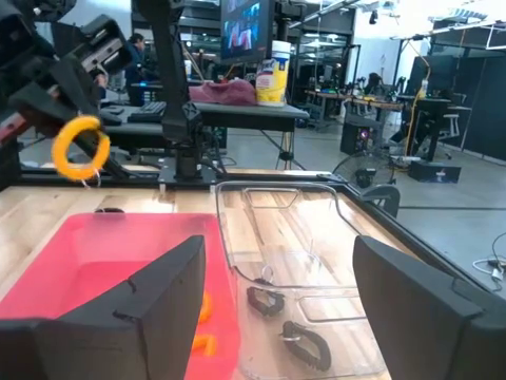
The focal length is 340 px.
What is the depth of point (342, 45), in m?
5.042
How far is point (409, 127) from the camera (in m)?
4.058
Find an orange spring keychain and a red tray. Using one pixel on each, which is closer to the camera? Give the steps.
Orange spring keychain: at (85, 122), depth ~ 29.0 cm
Red tray: at (103, 244), depth ~ 44.3 cm
Comparison: 29.0 < 44.3
Closer: orange spring keychain
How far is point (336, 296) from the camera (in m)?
0.424
